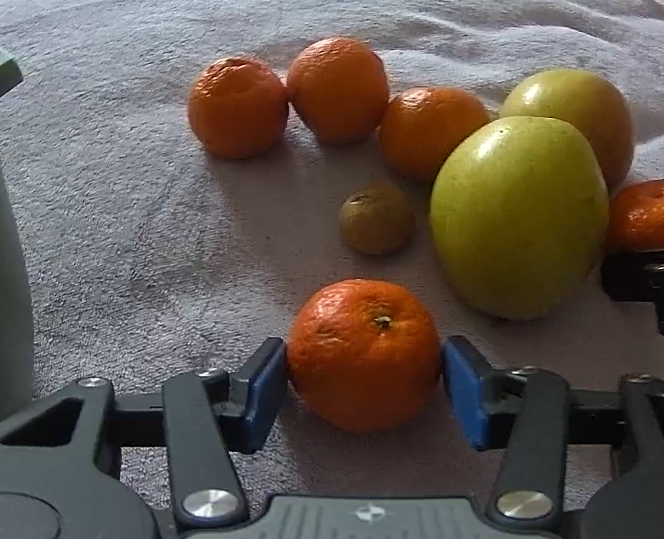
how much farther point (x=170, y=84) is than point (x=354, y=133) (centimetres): 3.5
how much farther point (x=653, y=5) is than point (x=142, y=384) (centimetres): 18.6
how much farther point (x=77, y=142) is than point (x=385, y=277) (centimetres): 3.4
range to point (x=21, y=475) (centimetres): 6.4
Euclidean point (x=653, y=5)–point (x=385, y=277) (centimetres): 36.6
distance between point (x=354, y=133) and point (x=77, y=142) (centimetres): 13.0
